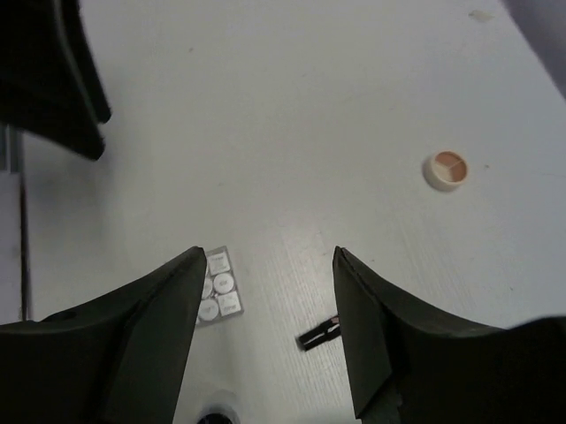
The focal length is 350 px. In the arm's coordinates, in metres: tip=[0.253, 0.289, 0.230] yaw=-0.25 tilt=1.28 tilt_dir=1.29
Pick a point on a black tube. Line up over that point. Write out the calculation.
Black tube: pixel (320, 336)
Going straight down, the gripper lands at: (253, 315)
Offset right in the image ≈ 0.064 m
Offset up in the image ≈ -0.019 m
Image right, in the arm's axes = (cos(yaw), sin(yaw)) = (cos(-0.25), sin(-0.25)) = (0.969, -0.247)
Image up, in the arm's axes = (-sin(yaw), cos(yaw)) = (0.247, 0.969)
Move = offset right × image right + offset up × image up = 0.064 × (0.969, -0.247) + (-0.019) × (0.247, 0.969) = (0.057, -0.034) m
Goal = tip + move = (0.253, 0.289) + (0.057, -0.034) = (0.310, 0.255) m
Distance to move = √(0.057² + (-0.034)²) = 0.066 m
Lined up to begin with (within 0.02 m)? 0.066 ≥ 0.02, so no
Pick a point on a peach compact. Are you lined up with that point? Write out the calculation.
Peach compact: pixel (446, 170)
Going straight down, the gripper lands at: (253, 315)
Offset right in the image ≈ 0.220 m
Offset up in the image ≈ 0.169 m
Image right, in the arm's axes = (cos(yaw), sin(yaw)) = (cos(-0.25), sin(-0.25)) = (0.969, -0.247)
Image up, in the arm's axes = (-sin(yaw), cos(yaw)) = (0.247, 0.969)
Move = offset right × image right + offset up × image up = 0.220 × (0.969, -0.247) + 0.169 × (0.247, 0.969) = (0.255, 0.109) m
Goal = tip + move = (0.253, 0.289) + (0.255, 0.109) = (0.508, 0.398) m
Distance to move = √(0.255² + 0.109²) = 0.277 m
Lined up (within 0.02 m)? 0.277 ≥ 0.02, so no
